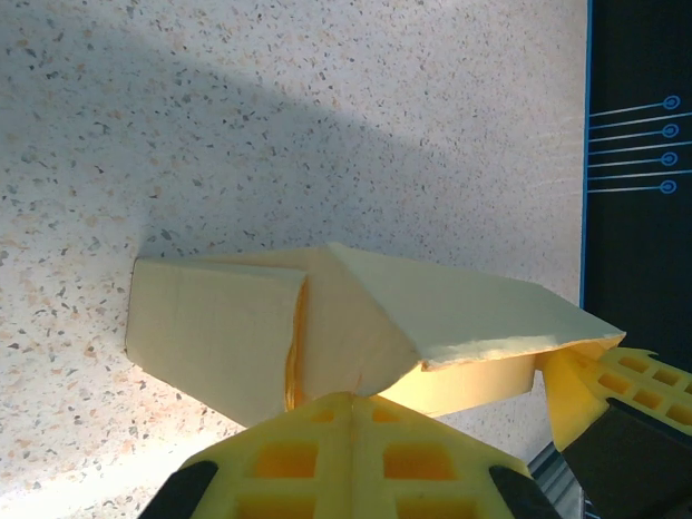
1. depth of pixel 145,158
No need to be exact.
17 cm
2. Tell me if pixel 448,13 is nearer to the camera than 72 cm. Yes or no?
yes
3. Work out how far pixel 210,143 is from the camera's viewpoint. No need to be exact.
19 cm
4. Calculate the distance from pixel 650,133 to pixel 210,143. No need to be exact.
62 cm
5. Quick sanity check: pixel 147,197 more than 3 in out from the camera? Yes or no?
yes
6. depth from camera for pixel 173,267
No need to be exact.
15 cm
